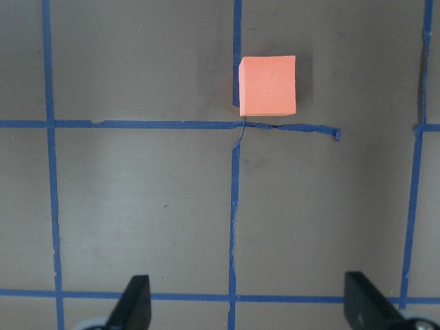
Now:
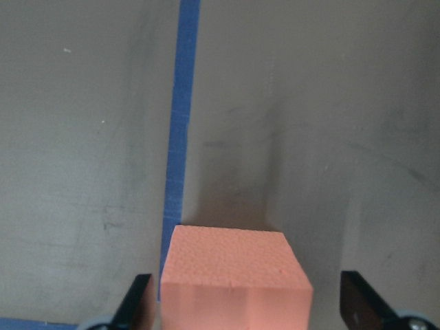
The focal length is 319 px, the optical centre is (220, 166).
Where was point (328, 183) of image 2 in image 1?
[303, 40]
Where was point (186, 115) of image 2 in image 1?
[240, 17]
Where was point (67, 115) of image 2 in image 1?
[190, 22]
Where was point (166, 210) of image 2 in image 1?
[234, 60]
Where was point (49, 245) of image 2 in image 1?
[183, 83]
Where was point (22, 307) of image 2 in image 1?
[172, 115]
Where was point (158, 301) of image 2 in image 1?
[233, 105]
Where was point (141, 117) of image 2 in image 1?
[221, 19]
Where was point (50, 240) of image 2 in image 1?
[184, 80]
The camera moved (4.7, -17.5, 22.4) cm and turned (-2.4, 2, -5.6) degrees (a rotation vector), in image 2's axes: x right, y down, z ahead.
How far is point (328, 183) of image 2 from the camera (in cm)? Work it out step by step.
Match in image 1: (303, 40)
Lens distortion: small
Corrected for the turn = (303, 40) rotated by (2.4, -2, 5.6) degrees = (305, 34)
Disparity in y = 34 - 183 = -149 px
Pixels from centre = 34 - 166 = -132 px
Depth = (focal length * move down - pixels from centre * move ahead) / disparity = (319 * (-17.5) - (-132) * 22.4) / (-149) = (-5582.5 - (-2956.8)) / (-149) = -2625.7 / (-149) = 17.6 cm
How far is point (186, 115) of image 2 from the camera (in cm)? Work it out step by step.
Match in image 1: (240, 17)
Lens distortion: small
Corrected for the turn = (240, 17) rotated by (2.4, -2, 5.6) degrees = (245, 3)
Disparity in y = 3 - 115 = -112 px
Pixels from centre = 3 - 166 = -163 px
Depth = (focal length * move down - pixels from centre * move ahead) / disparity = (319 * (-17.5) - (-163) * 22.4) / (-112) = (-5582.5 - (-3651.2)) / (-112) = -1931.3 / (-112) = 17.2 cm
